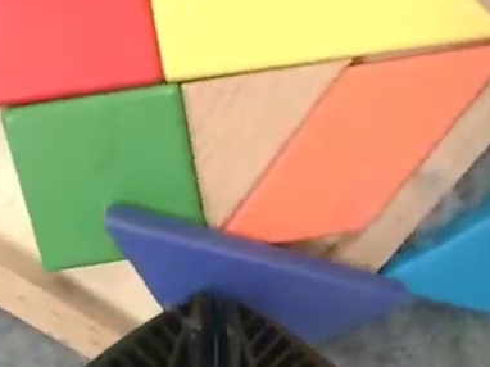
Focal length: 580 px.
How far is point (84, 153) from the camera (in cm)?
11.3
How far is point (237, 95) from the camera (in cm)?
11.3
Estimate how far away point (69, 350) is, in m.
0.138
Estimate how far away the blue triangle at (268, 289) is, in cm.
12.4
